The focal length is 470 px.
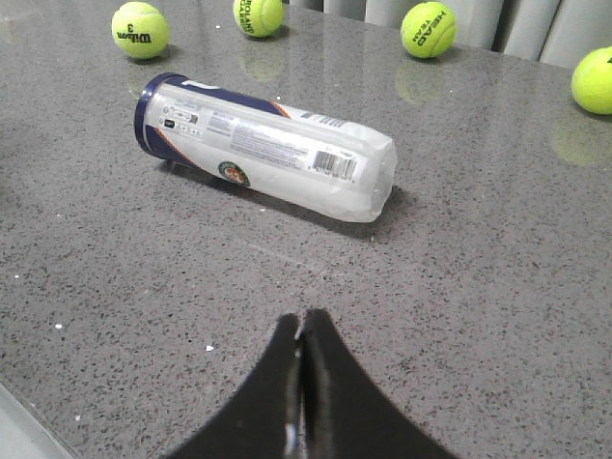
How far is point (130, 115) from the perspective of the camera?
504 millimetres

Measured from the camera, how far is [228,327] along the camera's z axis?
309 mm

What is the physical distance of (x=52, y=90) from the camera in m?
0.54

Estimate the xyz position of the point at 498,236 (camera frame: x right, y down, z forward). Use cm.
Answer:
(14.8, 0.5, 37.0)

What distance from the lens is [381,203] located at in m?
0.37

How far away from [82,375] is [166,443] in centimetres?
7.0

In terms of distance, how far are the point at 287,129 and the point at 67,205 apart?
0.20 m

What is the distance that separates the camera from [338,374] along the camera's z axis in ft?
0.28

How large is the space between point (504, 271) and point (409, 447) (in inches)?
12.14

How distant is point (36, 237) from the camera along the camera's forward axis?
0.37 meters

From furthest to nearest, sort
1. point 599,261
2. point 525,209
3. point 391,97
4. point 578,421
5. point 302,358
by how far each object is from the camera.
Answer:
1. point 391,97
2. point 525,209
3. point 599,261
4. point 578,421
5. point 302,358

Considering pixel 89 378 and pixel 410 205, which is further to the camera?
pixel 410 205

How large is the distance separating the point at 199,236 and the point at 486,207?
0.771 ft

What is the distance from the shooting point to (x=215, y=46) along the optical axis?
25.05 inches

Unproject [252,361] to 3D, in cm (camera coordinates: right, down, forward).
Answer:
(-3.2, 8.0, 29.0)

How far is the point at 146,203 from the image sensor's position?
1.309 ft

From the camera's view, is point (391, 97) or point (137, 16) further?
point (137, 16)
